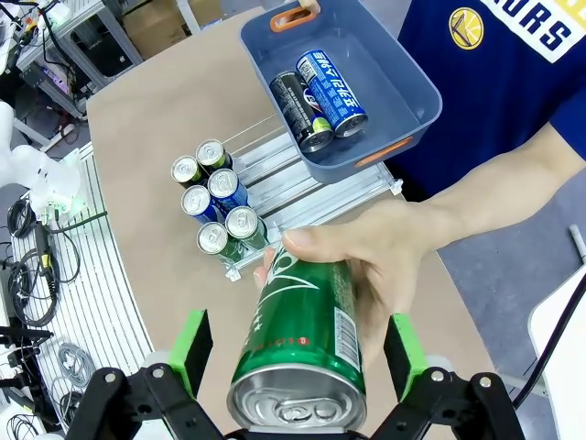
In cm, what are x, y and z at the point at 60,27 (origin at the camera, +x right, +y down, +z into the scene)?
(-118.5, -102.6, 115.9)

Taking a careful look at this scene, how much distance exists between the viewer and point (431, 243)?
0.248 m

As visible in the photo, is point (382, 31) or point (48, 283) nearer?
point (382, 31)

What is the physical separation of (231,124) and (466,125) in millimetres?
499

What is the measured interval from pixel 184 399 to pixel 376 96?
46.8 centimetres

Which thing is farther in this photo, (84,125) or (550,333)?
(84,125)

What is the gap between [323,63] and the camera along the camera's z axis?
430mm

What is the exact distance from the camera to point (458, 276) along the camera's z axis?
145.4cm

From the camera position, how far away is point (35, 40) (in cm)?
115.1

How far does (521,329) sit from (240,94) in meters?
1.663

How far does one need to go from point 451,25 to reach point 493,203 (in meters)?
0.276

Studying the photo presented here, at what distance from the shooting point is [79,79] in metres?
1.683

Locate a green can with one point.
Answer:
(307, 348)

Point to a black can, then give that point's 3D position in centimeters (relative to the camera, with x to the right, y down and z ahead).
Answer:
(300, 110), at (1.2, -15.5, 41.9)

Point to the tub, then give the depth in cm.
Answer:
[403,101], 44.2 cm

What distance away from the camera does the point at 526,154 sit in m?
0.312

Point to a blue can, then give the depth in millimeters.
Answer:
(331, 92), 417 millimeters

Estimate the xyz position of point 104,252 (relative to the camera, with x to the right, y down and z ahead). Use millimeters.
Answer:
(-526, 71, 824)

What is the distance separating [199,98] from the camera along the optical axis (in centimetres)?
75.1

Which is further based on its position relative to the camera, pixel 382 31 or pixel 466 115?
pixel 466 115

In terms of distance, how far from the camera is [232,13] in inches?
75.34
